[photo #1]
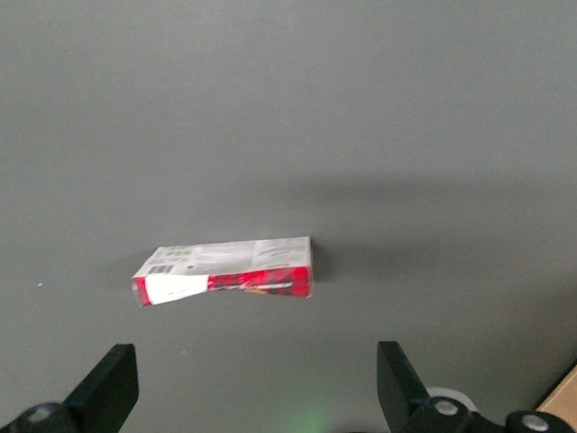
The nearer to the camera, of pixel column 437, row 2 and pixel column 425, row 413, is pixel column 425, row 413.
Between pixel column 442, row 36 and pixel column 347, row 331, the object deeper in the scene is pixel column 347, row 331.
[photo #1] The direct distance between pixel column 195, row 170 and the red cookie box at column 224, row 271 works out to 5.6 inches.
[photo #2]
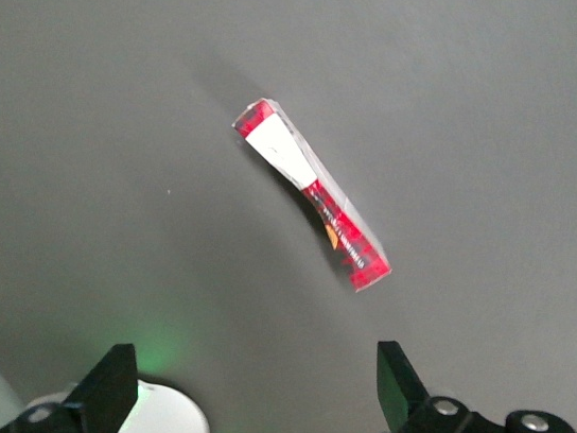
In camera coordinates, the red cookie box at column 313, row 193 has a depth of 15.5 inches.
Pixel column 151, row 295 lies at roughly 22.2 inches from the camera.
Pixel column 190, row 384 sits 23.2 inches from the camera.
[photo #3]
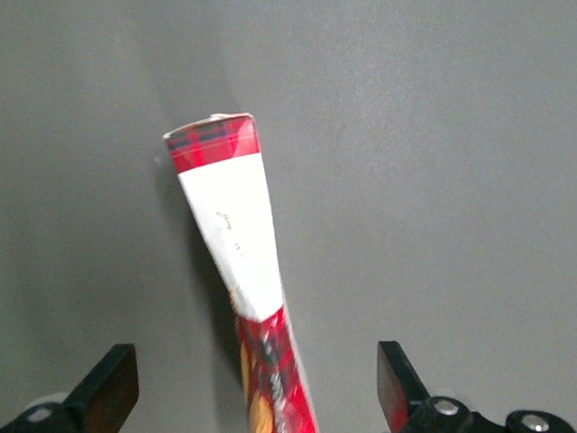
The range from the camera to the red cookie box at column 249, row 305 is 7.4 inches.
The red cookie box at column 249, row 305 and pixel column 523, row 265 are 9.1 inches apart.
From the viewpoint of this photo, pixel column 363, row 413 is 12.5 inches away.
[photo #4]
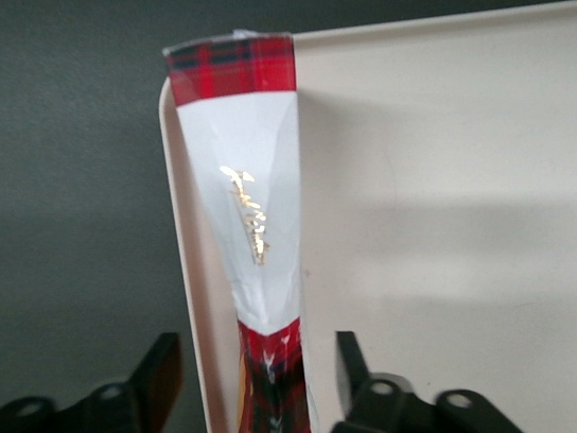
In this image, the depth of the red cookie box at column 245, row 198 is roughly 4.6 inches.
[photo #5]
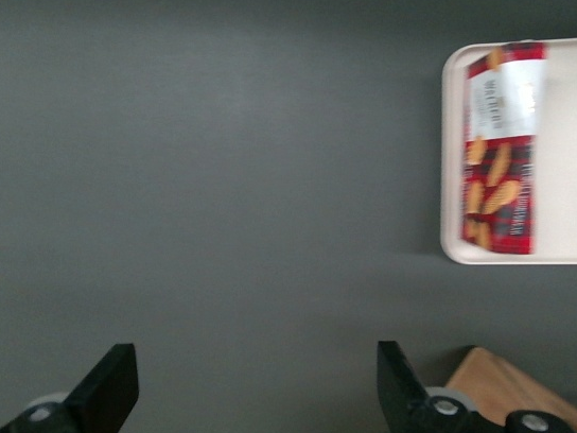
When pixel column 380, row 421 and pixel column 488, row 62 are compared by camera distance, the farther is pixel column 380, row 421.
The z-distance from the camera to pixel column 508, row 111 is 16.2 inches.
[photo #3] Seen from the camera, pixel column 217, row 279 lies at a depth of 11.6 inches.
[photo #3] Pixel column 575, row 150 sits 11.9 inches from the camera.
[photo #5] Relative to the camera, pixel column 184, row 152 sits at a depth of 21.5 inches.
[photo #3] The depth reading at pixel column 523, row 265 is 12.2 inches.
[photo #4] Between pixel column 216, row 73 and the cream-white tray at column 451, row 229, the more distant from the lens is the cream-white tray at column 451, row 229.
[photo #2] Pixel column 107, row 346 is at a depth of 23.3 inches.
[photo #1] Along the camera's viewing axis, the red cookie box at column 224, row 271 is 19.4 inches out.
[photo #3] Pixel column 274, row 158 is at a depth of 11.2 inches.
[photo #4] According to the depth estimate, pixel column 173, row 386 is 5.7 inches from the camera.
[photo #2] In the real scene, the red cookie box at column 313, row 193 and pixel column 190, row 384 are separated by 14.5 inches, point to point.
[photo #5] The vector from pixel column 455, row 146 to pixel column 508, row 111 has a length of 3.9 inches.
